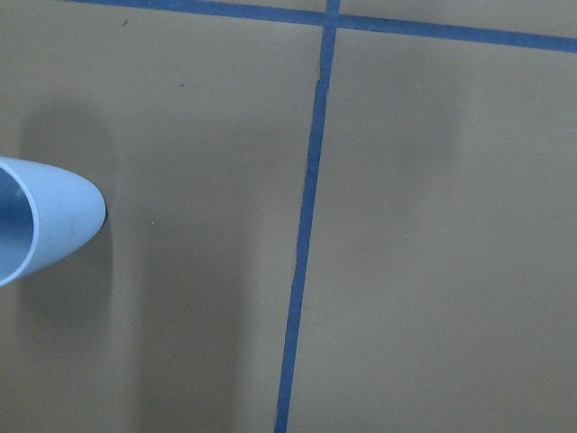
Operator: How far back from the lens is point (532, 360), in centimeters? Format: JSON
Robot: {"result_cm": 33}
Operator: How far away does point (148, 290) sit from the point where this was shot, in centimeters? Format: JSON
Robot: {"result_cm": 34}
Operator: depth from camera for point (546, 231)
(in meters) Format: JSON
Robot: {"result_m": 0.32}
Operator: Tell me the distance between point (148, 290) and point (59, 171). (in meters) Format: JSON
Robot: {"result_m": 0.11}
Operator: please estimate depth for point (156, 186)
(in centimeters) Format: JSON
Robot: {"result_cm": 33}
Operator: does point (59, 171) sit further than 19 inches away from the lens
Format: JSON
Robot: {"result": false}
